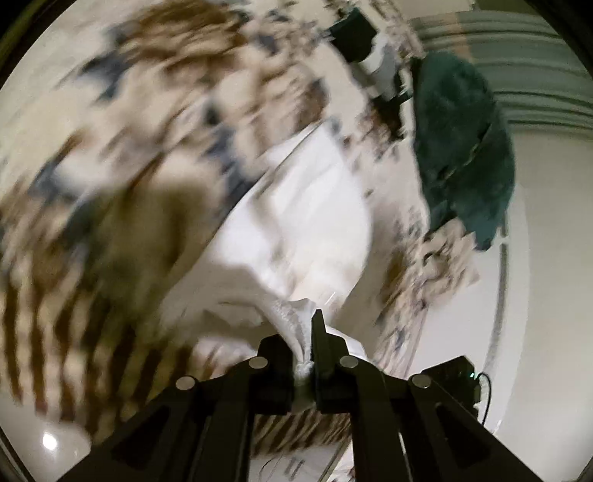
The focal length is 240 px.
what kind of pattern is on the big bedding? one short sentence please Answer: it has a floral pattern with brown, beige and dark blue-grey tones.
Depth estimate for point (390, 126), please. Measure in cm. Say it as you would aloud. Answer: Forty-five centimetres
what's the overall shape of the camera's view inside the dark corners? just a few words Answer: round, like a fisheye circle
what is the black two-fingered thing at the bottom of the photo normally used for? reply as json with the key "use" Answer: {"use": "gripping and picking up objects"}
